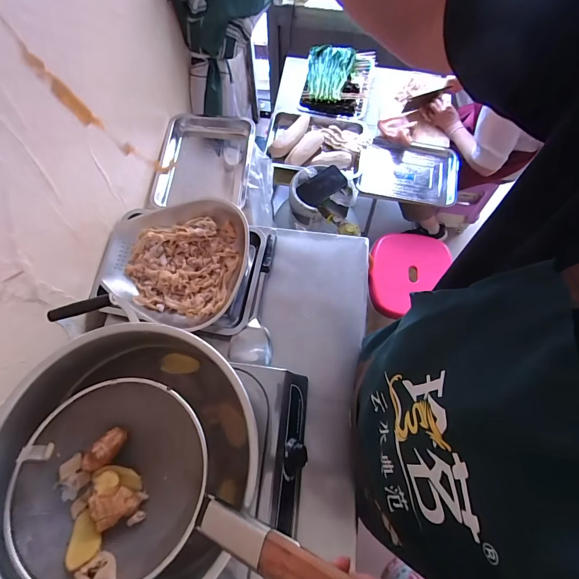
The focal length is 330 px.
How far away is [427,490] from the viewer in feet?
0.970

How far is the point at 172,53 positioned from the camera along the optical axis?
991 mm

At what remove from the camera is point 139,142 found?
97.6 centimetres

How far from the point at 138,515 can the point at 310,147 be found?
112.0 cm

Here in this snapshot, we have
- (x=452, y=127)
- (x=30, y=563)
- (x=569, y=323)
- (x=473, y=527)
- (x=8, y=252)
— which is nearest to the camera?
(x=569, y=323)

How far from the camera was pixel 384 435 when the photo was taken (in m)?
0.364

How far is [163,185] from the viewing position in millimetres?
1155

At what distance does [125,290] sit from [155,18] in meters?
0.769

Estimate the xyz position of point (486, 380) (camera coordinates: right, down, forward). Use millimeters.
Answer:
(150, 69, 248)

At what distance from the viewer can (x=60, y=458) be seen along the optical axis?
1.360 feet

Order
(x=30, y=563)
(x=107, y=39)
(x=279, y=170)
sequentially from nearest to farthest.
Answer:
1. (x=30, y=563)
2. (x=107, y=39)
3. (x=279, y=170)

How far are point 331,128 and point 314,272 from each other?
0.690 m

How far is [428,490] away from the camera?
0.968ft

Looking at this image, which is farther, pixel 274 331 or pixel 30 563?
pixel 274 331

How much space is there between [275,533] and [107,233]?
2.332 ft

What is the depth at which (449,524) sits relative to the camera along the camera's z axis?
0.271 metres

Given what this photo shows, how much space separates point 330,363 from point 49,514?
0.560 m

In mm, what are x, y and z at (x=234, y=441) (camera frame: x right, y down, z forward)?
(-85, 234, 504)

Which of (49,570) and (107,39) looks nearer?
(49,570)

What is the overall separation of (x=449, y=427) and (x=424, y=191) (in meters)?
1.083

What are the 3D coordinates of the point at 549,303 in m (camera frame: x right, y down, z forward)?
(0.171, 0.009, 0.215)

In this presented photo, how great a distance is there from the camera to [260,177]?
1020 mm

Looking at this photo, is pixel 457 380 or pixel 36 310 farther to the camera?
pixel 36 310
